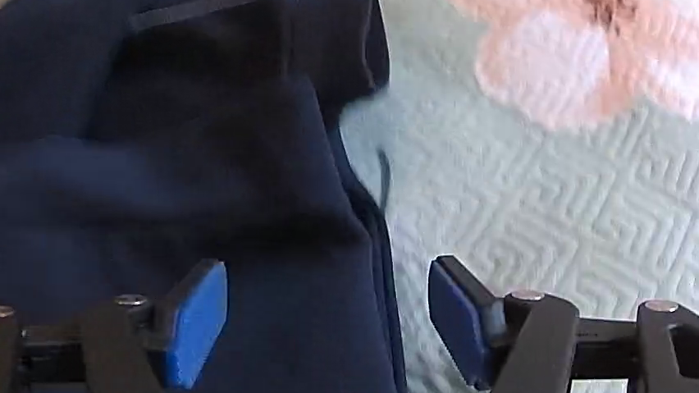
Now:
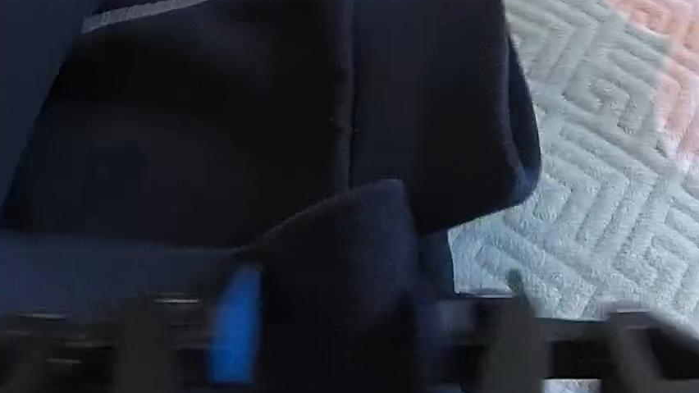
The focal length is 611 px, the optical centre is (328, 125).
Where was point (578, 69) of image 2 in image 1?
[427, 41]
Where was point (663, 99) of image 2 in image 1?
[479, 54]
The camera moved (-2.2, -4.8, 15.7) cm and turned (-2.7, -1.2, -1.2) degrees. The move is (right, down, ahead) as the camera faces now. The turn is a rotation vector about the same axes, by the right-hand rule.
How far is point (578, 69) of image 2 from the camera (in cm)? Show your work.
Match in image 1: (427, 41)
Lens distortion: too large to triangulate
Depth by eye ≈ 21.4 cm
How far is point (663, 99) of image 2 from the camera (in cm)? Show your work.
Match in image 1: (479, 54)
Lens distortion: too large to triangulate
Depth by eye ≈ 19.9 cm
